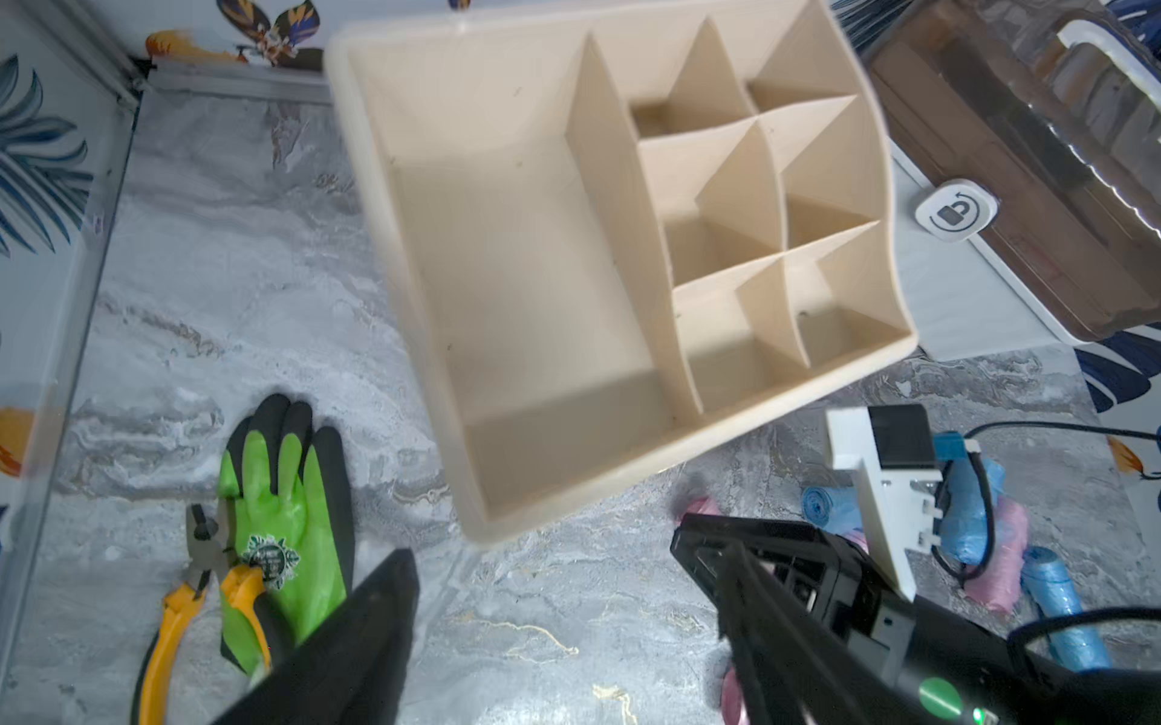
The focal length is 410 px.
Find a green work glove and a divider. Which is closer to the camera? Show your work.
Green work glove: at (284, 487), depth ≈ 32.3 cm
Divider: at (602, 139), depth ≈ 16.7 cm
Depths: 16.7 < 32.3
Closer: divider
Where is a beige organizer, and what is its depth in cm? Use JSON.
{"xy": [623, 174], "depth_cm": 16.0}
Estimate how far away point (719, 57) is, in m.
0.166
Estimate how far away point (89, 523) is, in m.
0.310
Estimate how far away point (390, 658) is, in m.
0.083
